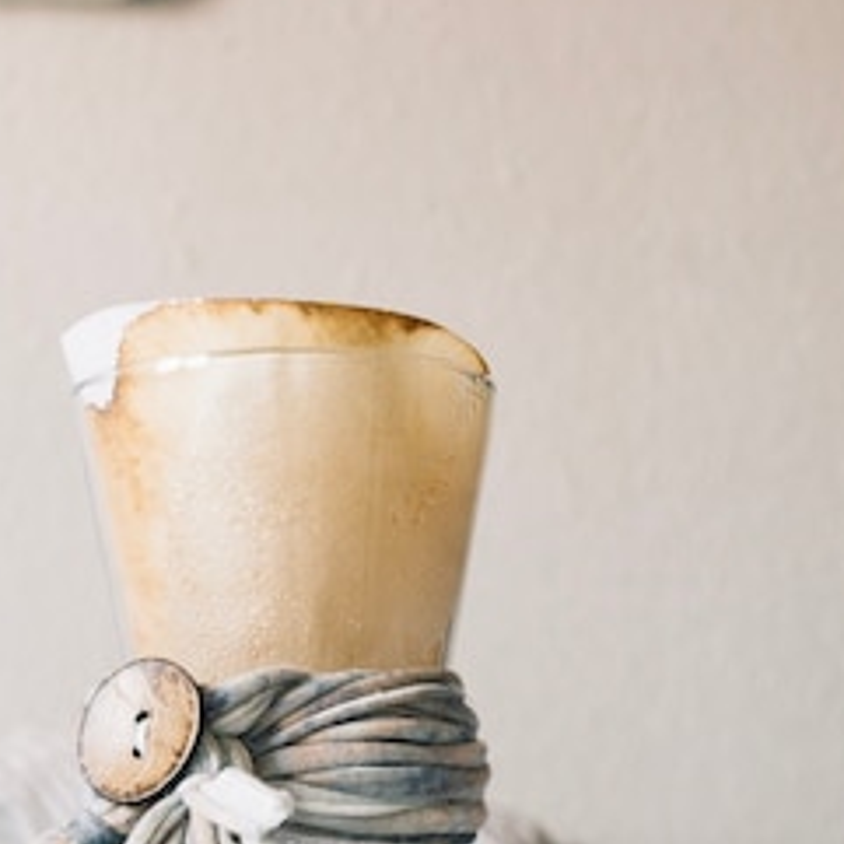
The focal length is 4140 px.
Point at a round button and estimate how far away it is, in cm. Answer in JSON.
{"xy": [138, 730], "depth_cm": 86.4}
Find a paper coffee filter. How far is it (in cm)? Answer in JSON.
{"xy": [281, 478], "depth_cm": 86.8}
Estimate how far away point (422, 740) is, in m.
0.86
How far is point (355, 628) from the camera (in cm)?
87.6
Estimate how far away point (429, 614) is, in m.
0.89
